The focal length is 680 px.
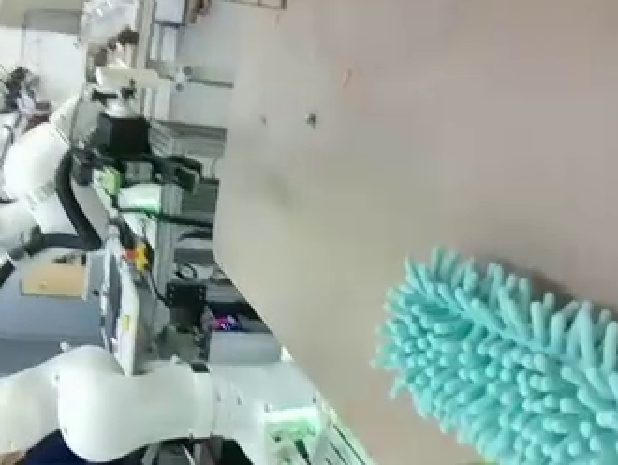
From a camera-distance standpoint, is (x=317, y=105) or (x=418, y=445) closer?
(x=418, y=445)

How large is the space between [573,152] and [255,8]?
722mm

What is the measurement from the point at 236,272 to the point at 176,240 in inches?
59.78

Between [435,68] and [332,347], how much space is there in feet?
0.974

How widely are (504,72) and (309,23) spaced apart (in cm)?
39.1

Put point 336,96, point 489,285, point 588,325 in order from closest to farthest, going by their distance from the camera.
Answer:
point 588,325 → point 489,285 → point 336,96

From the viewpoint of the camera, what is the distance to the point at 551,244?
0.400 m

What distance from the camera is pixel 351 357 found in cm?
63.4

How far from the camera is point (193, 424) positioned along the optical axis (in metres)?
0.943

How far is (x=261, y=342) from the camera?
2.587 metres

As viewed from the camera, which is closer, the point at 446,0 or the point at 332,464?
the point at 446,0

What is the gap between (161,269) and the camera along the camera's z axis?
2.456 m

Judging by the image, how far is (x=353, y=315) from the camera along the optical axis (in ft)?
2.105

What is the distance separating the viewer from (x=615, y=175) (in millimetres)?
353

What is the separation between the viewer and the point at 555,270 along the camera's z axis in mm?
393

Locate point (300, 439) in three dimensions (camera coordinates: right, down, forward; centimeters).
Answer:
(-1.0, 30.8, 97.6)

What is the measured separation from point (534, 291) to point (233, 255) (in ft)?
2.181

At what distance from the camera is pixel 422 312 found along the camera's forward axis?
46.2 centimetres

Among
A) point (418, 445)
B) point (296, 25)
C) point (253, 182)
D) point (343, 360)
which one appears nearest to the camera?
point (418, 445)

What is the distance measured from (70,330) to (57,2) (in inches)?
133.50

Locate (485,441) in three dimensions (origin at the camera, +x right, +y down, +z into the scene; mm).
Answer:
(114, 130, 406)

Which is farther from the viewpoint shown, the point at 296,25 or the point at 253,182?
the point at 253,182

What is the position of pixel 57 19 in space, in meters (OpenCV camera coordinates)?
(-2.384, -2.103, 6.019)
